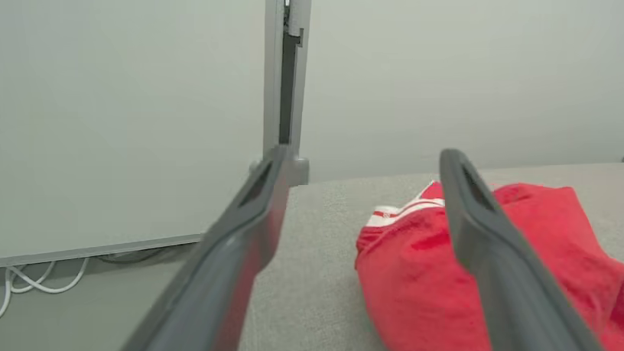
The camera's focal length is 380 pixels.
Q: is the spot at (34, 244) behind the spot at (510, 323) depth-wise
Options: Yes | No
A: Yes
Q: Let me know the depth of the spot at (33, 305).
Options: 158 centimeters | 36 centimeters | 76 centimeters | 17 centimeters
A: 76 centimeters
Q: I need to know if the spot at (515, 194) is closer than 50 centimeters to the camera.
Options: Yes | No
A: Yes
Q: Does the camera see the spot at (287, 88) from a shorter distance than the spot at (390, 203)?
Options: No | Yes
A: No
Q: From the camera, how far is the spot at (616, 53)?
Options: 84 centimeters | 160 centimeters | 44 centimeters | 305 centimeters
A: 84 centimeters
